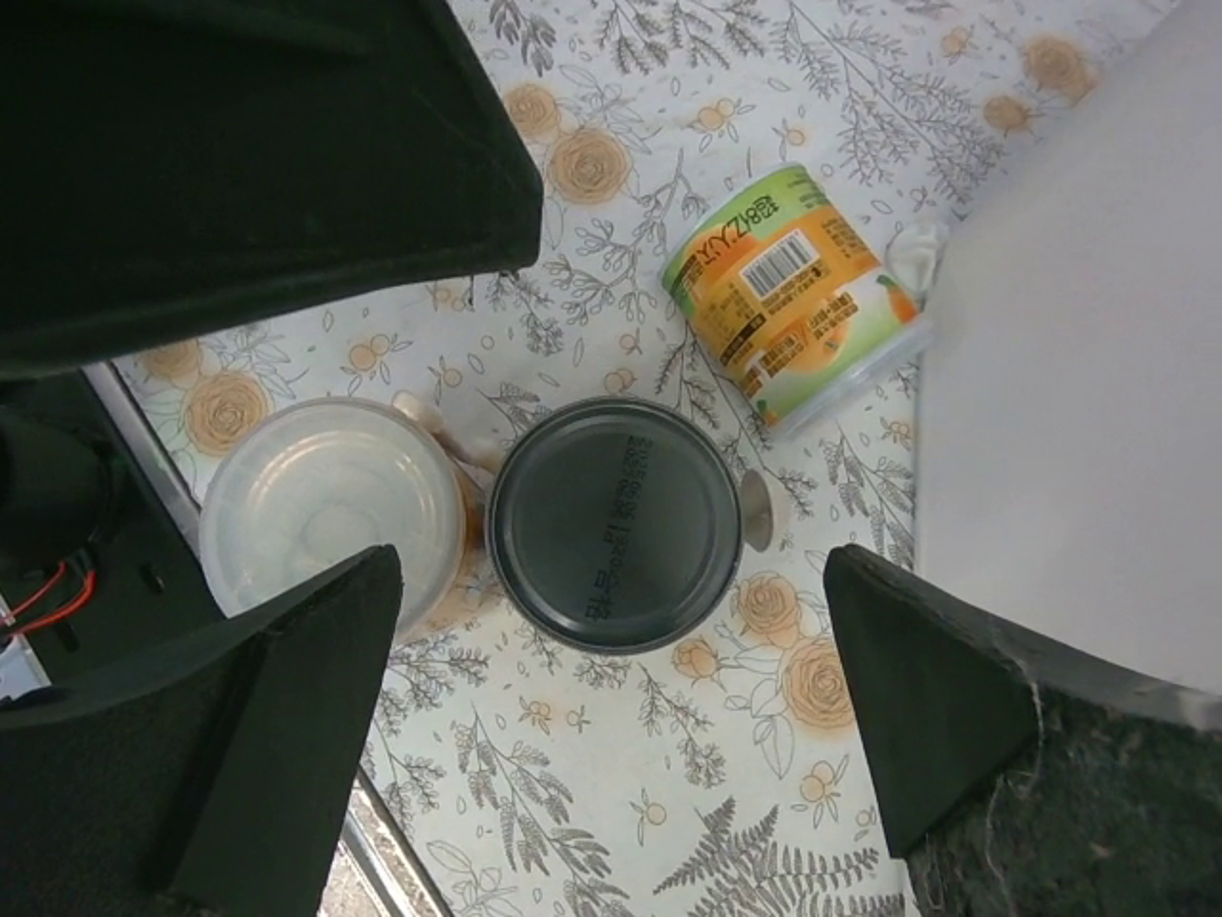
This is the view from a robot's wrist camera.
**Question:** To keep the orange can at column 800, row 297 from colliding with the metal-topped can at column 613, row 526, which sideways direction in the image should it not be moved, left or right?
**Answer:** Left.

**Question:** If you slide a card upward over the picture from the bottom, which of the orange can at column 800, row 297 or the metal-topped can at column 613, row 526 disappears later?
**Answer:** The orange can.

**Question:** Which direction, left or right from the camera's perspective, does the metal-topped can at column 613, row 526 travel if someone pushes it directly away from the orange can at column 800, row 297?
**Answer:** Left.

**Question:** If the orange can at column 800, row 297 and the white-lidded can at column 335, row 526 swapped places, would the orange can at column 800, row 297 end up farther from the camera than it is now?
**Answer:** No.

**Question:** When a scanner sweeps this picture from top to bottom, does it reach the orange can at column 800, row 297 earlier than the metal-topped can at column 613, row 526?
**Answer:** Yes.

